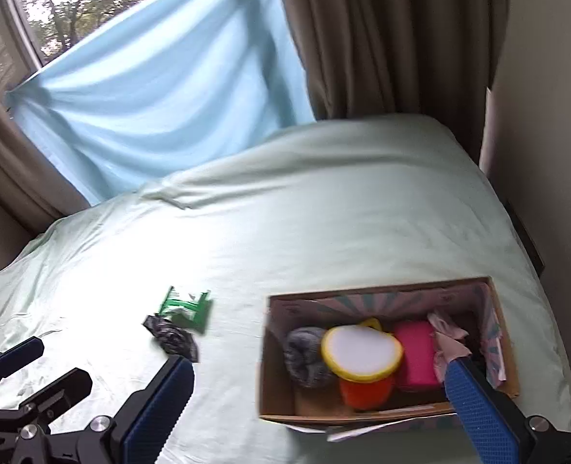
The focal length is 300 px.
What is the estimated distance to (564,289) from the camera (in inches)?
16.34

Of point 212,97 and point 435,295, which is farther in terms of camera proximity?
point 212,97

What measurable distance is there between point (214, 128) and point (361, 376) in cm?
93.2

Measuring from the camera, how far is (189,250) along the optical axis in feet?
2.065

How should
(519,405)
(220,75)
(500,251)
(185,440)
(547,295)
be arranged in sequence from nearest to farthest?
(519,405) < (185,440) < (500,251) < (547,295) < (220,75)

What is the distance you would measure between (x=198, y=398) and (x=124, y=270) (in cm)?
40.9

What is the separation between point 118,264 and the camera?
0.691 metres

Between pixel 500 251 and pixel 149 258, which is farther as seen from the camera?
pixel 149 258

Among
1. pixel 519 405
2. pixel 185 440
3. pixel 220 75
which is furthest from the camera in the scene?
pixel 220 75

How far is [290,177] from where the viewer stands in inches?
26.29

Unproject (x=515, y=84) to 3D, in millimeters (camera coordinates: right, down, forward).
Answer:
(530, -388, 491)

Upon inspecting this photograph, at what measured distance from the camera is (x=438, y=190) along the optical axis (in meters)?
0.523

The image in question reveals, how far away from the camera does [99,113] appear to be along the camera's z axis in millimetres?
896

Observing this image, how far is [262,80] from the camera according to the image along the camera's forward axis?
0.865m

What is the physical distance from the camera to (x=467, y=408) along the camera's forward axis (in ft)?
0.254

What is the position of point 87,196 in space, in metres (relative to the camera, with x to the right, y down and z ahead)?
(-0.923, -0.200, 1.162)

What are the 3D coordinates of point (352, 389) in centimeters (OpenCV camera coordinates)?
(7.6, 18.2, 30.6)

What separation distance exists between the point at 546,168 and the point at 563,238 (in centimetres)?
16.0

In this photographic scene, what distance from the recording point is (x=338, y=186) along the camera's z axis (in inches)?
23.94

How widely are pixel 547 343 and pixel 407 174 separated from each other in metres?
0.420

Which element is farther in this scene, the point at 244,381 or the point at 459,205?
the point at 459,205

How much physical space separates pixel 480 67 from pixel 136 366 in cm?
105.4

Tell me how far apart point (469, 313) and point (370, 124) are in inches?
19.58
